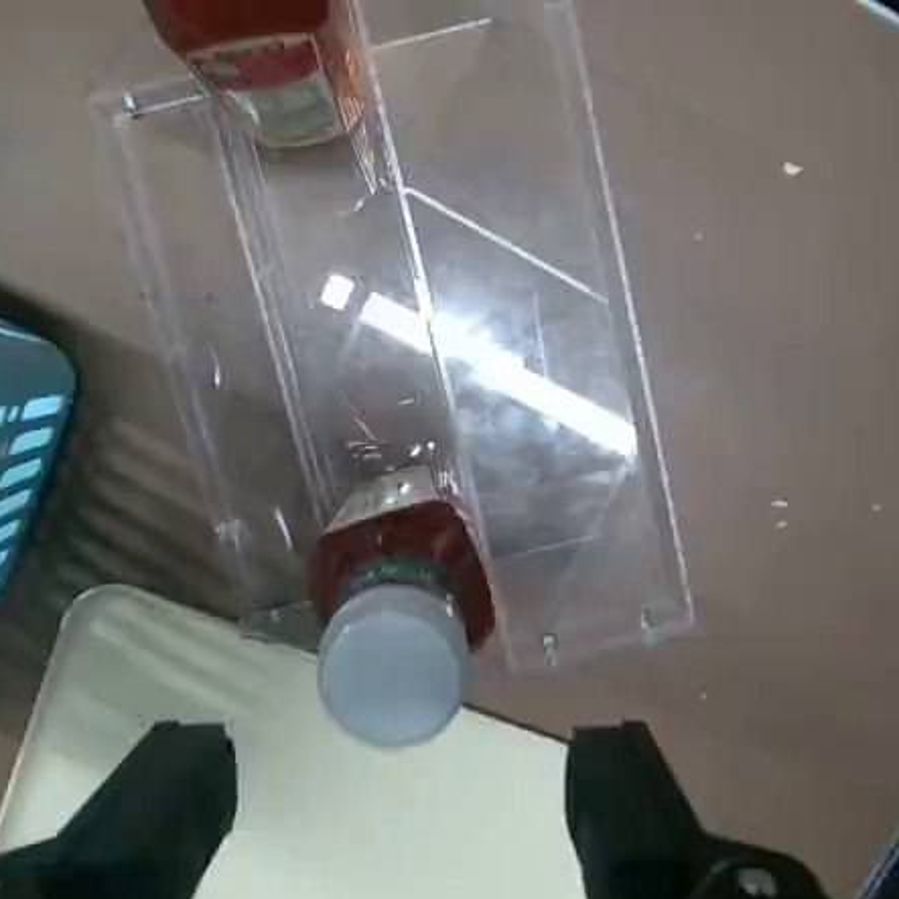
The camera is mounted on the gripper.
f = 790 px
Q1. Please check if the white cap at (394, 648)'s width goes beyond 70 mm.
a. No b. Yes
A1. a.

